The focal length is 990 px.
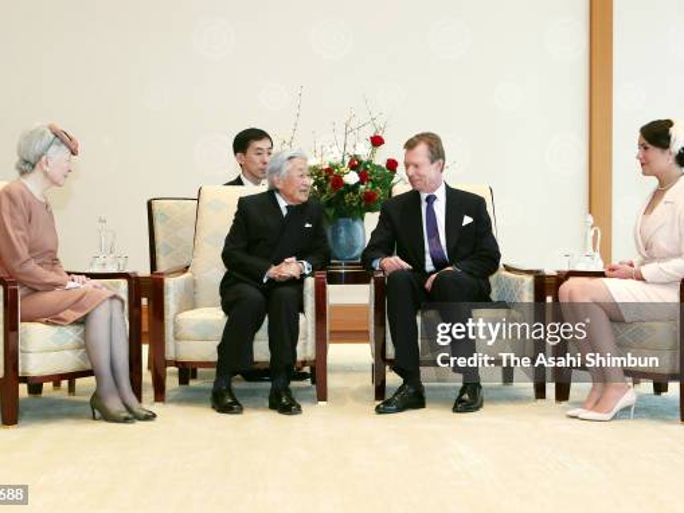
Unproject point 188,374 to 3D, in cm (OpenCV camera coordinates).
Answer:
(-88, 68, 569)

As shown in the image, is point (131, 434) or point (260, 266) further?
point (260, 266)

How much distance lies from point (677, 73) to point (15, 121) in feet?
16.8

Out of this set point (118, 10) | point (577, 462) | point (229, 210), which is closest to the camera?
point (577, 462)

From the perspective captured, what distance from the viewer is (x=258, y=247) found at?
5.12m

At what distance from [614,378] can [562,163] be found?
344 centimetres

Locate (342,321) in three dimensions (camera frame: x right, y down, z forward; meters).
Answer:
(0.00, 0.51, 7.71)

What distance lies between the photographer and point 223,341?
15.7ft

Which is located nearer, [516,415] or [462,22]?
[516,415]

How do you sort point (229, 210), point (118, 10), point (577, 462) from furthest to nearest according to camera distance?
1. point (118, 10)
2. point (229, 210)
3. point (577, 462)

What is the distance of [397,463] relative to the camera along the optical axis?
3.57m

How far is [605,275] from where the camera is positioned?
4849mm

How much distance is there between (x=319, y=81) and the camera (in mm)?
7571

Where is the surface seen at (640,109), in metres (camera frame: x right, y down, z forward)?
(2.31, -1.14, 7.64)

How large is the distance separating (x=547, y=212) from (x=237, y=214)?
3.32 metres

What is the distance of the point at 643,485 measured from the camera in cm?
323

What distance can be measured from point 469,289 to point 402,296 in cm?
33

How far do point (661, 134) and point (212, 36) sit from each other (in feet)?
13.2

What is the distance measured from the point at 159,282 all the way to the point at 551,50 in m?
4.05

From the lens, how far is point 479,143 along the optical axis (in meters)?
7.63

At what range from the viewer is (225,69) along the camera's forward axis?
24.8ft

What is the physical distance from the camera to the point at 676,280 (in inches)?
176

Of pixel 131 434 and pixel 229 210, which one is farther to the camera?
pixel 229 210
